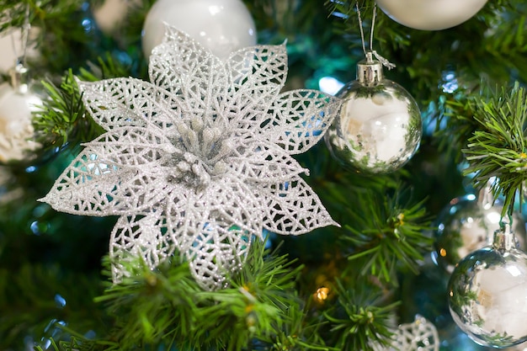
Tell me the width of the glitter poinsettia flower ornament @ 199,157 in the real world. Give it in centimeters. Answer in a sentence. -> The span of the glitter poinsettia flower ornament @ 199,157 from edge to edge is 16 cm.
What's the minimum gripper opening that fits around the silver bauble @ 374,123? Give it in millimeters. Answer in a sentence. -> To fit around the silver bauble @ 374,123, the fingers should spread 63 mm.
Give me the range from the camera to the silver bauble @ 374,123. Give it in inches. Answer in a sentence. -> The silver bauble @ 374,123 sits 17 in from the camera.
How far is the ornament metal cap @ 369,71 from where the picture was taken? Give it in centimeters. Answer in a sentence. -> The z-distance from the camera to the ornament metal cap @ 369,71 is 45 cm.
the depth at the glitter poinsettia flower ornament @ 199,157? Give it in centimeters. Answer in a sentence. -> The glitter poinsettia flower ornament @ 199,157 is at a depth of 44 cm.
